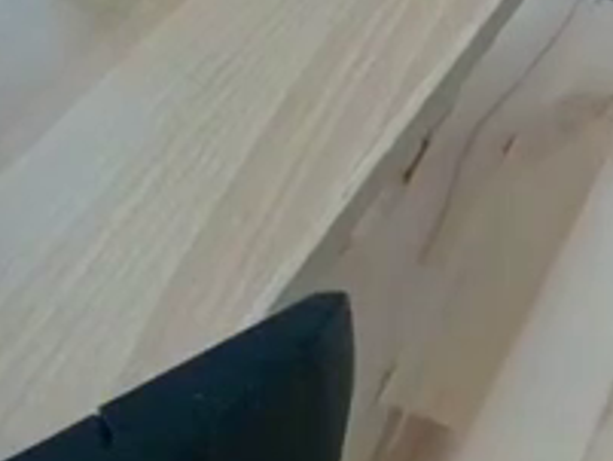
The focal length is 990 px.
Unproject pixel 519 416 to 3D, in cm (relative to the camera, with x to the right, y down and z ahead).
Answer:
(8.2, 7.1, 37.6)

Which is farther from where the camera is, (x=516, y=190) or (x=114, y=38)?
(x=516, y=190)

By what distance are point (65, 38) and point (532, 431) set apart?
8.37 inches

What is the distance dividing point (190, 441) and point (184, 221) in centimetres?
19.3

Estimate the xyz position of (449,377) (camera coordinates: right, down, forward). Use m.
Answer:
(0.057, 0.058, 0.393)

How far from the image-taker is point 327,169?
27.0cm

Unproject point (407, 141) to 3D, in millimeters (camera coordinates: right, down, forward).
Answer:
(28, -25, 276)

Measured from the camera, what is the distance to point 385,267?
0.43 meters

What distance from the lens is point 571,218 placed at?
1.406 ft

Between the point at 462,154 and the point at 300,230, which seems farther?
the point at 462,154

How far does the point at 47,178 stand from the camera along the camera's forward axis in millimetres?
284

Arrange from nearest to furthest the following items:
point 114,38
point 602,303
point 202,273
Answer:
point 202,273 → point 114,38 → point 602,303

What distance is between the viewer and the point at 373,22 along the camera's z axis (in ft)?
0.99

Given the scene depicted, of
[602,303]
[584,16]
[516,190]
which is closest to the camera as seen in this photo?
[602,303]

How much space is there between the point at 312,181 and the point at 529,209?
19.4cm

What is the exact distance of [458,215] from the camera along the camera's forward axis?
17.34 inches

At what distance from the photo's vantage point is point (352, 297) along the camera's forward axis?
0.42 metres

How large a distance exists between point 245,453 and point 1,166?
22.2cm

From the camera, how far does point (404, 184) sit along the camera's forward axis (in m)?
0.46

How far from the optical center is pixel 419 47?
0.960 ft

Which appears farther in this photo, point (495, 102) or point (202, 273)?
point (495, 102)

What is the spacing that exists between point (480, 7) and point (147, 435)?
24.5cm
